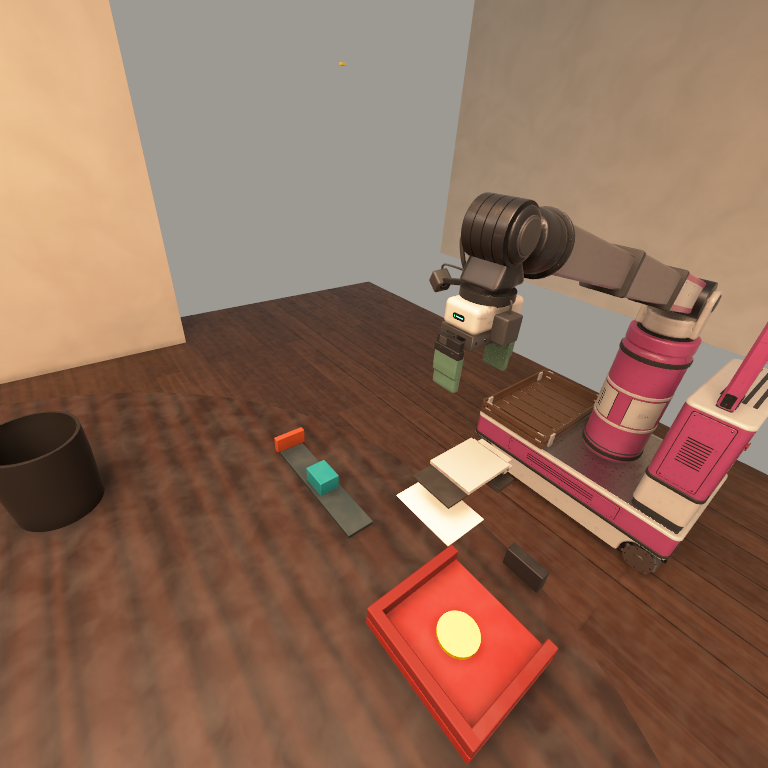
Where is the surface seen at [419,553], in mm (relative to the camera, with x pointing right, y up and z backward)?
(56, -267, -628)

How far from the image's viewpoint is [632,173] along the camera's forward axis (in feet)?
10.98

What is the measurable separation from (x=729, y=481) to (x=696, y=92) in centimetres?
282.9

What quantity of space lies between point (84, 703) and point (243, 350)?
7.902 ft

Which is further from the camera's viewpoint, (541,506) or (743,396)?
(541,506)

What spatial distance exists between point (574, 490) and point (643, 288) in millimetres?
989

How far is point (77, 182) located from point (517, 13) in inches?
158.26

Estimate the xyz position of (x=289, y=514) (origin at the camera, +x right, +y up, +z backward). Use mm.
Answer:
(-160, -221, -675)

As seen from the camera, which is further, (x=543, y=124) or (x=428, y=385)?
(x=543, y=124)

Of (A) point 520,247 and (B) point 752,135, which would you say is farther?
(B) point 752,135

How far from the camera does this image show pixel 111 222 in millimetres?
2185

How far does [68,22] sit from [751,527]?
12.087 ft

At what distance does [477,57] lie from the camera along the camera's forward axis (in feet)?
13.42

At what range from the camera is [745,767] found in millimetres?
1024

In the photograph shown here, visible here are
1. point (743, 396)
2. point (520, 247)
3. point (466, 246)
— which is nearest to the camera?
point (520, 247)

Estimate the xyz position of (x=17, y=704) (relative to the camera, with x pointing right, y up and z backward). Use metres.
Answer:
(-0.403, -0.352, -0.439)

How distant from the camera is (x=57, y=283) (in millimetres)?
2159

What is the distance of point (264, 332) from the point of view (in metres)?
2.95

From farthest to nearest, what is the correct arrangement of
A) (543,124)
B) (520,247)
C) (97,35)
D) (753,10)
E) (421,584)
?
(543,124), (753,10), (97,35), (421,584), (520,247)

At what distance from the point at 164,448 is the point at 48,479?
8.60 inches

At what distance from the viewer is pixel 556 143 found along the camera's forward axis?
374.2 cm

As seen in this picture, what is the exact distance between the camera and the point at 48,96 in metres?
1.83

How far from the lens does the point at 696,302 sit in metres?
1.25
